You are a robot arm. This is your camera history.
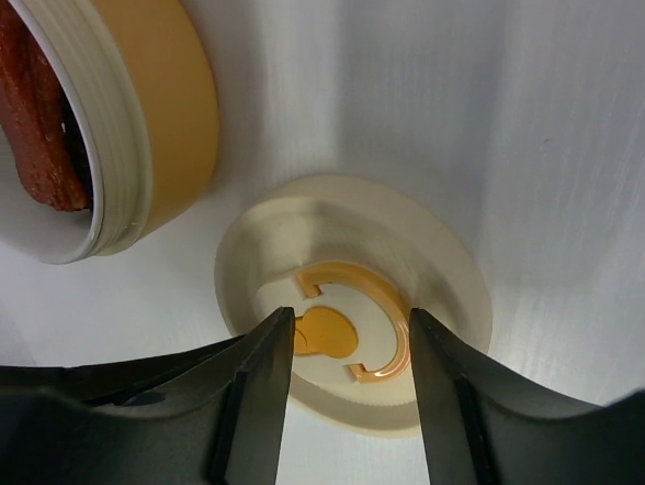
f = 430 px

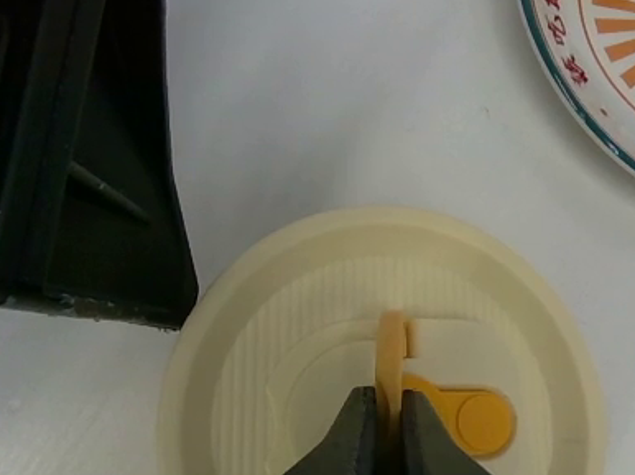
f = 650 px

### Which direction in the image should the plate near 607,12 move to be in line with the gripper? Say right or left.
left

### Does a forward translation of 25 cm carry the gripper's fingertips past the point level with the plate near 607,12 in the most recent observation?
yes

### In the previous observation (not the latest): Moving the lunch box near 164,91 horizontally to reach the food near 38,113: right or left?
left

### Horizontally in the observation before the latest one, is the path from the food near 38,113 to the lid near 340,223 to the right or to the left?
right

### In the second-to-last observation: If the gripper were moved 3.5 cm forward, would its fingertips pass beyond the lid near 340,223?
yes

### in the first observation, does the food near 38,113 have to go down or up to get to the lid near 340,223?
down

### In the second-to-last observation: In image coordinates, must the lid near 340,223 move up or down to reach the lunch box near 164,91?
up

